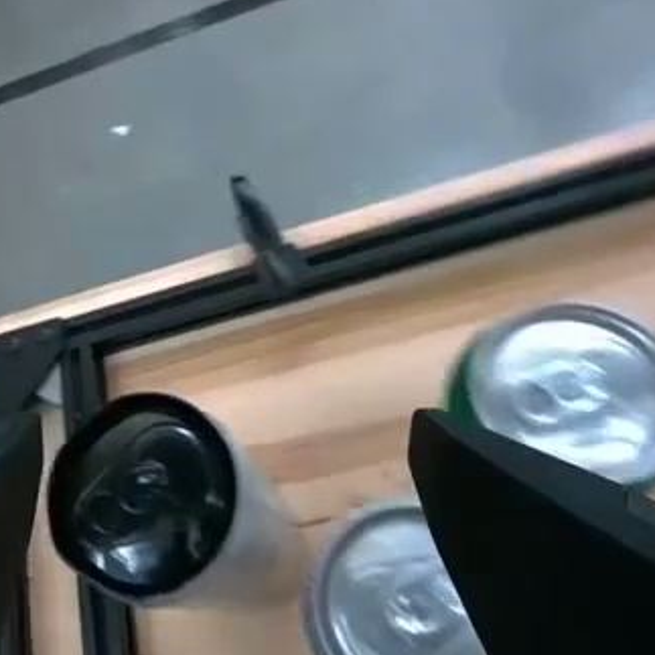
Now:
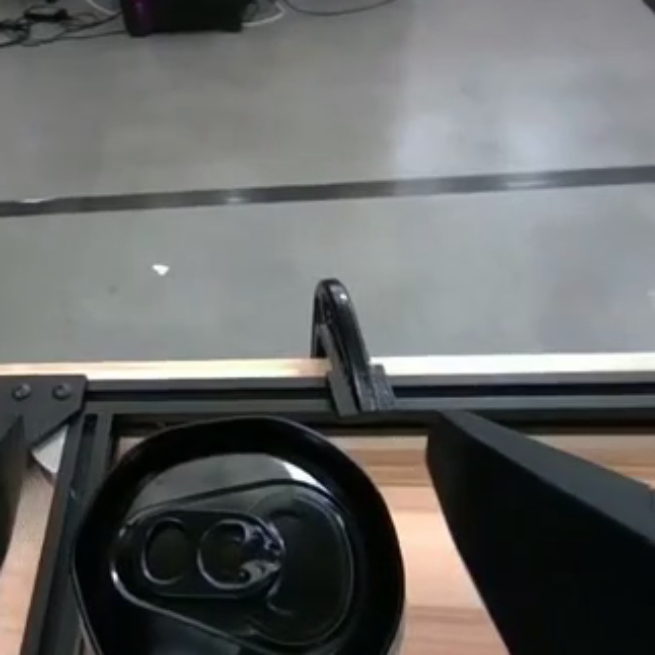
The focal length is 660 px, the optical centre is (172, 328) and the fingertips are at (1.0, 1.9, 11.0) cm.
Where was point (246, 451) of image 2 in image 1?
[140, 411]
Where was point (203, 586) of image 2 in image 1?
[131, 518]
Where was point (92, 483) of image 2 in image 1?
[86, 406]
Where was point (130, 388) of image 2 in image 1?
[97, 317]
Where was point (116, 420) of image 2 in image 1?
[94, 347]
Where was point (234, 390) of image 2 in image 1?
[179, 296]
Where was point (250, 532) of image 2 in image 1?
[145, 477]
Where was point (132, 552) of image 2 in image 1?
[85, 518]
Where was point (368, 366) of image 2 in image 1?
[281, 247]
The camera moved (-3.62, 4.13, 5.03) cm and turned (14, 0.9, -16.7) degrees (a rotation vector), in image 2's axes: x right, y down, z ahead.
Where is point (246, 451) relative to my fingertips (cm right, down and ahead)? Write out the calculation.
In image 1: (140, 411)
Lens distortion: small
Corrected for the turn = (140, 411) rotated by (-14, -0.9, 16.7) degrees = (79, 566)
Shift in x = 79 - 246 = -167 px
Pixels from centre = 79 - 172 = -93 px
Depth = (focal length · move right - pixels from centre · move ahead) / shift = (660 · (-3.62) - (-93) · 5.03) / (-167) = (-2389.2 - (-467.79)) / (-167) = -1921.41 / (-167) = 11.5 cm
Right of the camera = (x - centre x) · depth / focal length = (246 - 172) · 11.5 / 660 = 1.3 cm
Down from the camera = (y - centre y) · depth / focal length = (451 - 328) · 11.5 / 660 = 2.1 cm
From the fingertips = (right, down, depth) - fingertips = (1.3, 2.1, 11.5) - (1.0, 1.9, 11.0) = (0.3, 0.2, 0.5) cm
Is that point where the fingertips would close? yes
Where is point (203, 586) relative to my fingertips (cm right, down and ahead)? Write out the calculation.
In image 1: (131, 518)
Lens distortion: small
Corrected for the turn = (131, 518) rotated by (-14, -0.9, 16.7) degrees = (32, 683)
Shift in x = 32 - 203 = -171 px
Pixels from centre = 32 - 172 = -140 px
Depth = (focal length · move right - pixels from centre · move ahead) / shift = (660 · (-3.62) - (-140) · 5.03) / (-171) = (-2389.2 - (-704.2)) / (-171) = -1685 / (-171) = 9.9 cm
Right of the camera = (x - centre x) · depth / focal length = (203 - 172) · 9.9 / 660 = 0.5 cm
Down from the camera = (y - centre y) · depth / focal length = (586 - 328) · 9.9 / 660 = 3.9 cm
From the fingertips = (right, down, depth) - fingertips = (0.5, 3.9, 9.9) - (1.0, 1.9, 11.0) = (-0.5, 2.0, -1.1) cm
Is that point where the fingertips would close? maybe
